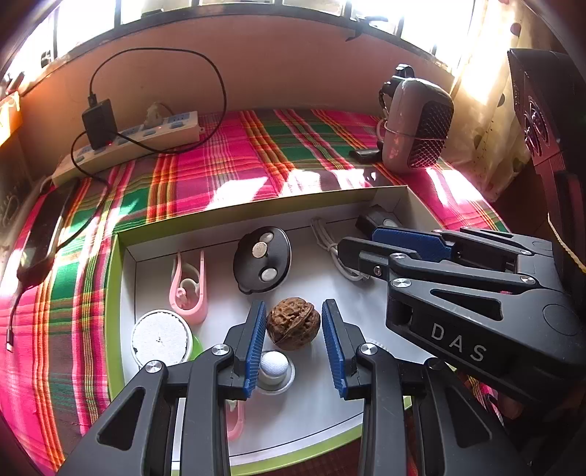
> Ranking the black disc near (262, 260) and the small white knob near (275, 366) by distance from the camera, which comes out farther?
black disc
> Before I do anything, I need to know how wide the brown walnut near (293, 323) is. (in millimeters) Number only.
29
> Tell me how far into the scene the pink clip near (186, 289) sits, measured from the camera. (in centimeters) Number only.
12.7
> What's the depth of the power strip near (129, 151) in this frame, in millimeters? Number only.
225
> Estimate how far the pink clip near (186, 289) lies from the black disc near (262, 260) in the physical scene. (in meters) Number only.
0.051
